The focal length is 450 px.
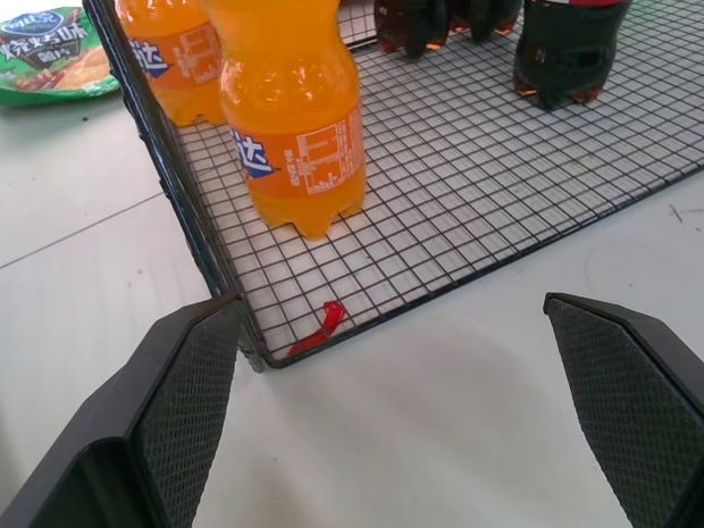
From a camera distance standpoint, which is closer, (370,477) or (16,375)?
(370,477)

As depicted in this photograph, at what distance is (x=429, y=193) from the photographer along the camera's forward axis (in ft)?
0.831

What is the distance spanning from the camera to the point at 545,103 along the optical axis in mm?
292

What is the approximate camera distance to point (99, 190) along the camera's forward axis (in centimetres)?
28.3

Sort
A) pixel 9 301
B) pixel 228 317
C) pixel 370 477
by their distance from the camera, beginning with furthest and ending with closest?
pixel 9 301 > pixel 370 477 > pixel 228 317

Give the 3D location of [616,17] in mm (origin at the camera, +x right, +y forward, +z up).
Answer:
(150, 251, 140)

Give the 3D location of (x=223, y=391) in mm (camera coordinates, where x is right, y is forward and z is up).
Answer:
(-26, 89, -25)

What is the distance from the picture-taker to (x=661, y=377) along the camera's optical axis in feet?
0.216

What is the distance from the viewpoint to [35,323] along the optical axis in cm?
21.8

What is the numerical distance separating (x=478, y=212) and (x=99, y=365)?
19.9 cm

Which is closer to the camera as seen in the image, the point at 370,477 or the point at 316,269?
the point at 370,477

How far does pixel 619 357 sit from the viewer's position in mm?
76

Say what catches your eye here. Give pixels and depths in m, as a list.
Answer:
- orange bottle [292,126]: 0.193 m

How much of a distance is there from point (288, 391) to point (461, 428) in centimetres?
6.8

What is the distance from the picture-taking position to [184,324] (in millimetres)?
80

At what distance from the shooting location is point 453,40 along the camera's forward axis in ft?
1.227

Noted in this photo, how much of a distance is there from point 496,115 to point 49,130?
0.327 meters

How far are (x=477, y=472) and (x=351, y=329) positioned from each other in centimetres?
7.5
